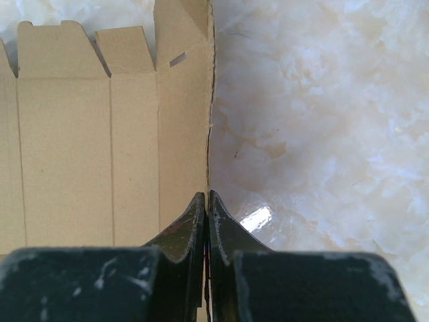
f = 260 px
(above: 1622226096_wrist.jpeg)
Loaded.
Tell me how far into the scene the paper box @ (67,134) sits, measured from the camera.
~9.4 inches
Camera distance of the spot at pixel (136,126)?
~9.3 inches
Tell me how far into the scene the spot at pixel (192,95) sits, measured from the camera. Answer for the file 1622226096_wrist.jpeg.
~7.0 inches
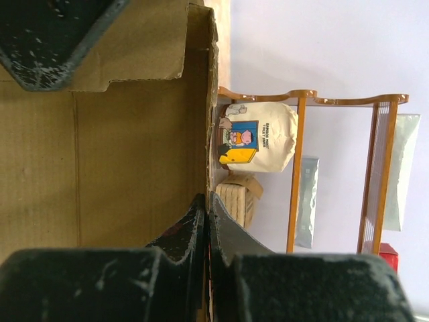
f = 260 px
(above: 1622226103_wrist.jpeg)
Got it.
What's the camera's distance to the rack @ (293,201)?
~16.2 inches
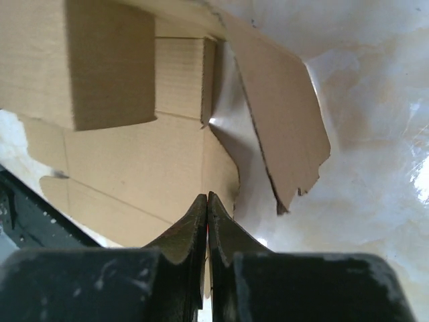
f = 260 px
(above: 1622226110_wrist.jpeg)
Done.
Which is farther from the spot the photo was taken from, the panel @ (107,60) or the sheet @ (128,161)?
the sheet
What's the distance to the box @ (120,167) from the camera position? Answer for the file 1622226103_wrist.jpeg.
~6.8 inches
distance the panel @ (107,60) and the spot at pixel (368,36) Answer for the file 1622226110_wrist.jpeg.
~4.4 inches
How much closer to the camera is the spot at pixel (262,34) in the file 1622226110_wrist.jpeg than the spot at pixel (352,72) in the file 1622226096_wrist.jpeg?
4.1 inches
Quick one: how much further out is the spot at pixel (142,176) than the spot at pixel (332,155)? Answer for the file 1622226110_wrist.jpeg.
~3.1 inches
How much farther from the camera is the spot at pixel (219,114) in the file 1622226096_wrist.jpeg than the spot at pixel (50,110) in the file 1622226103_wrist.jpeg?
3.6 inches
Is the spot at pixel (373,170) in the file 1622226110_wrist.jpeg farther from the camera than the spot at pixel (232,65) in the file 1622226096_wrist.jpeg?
no
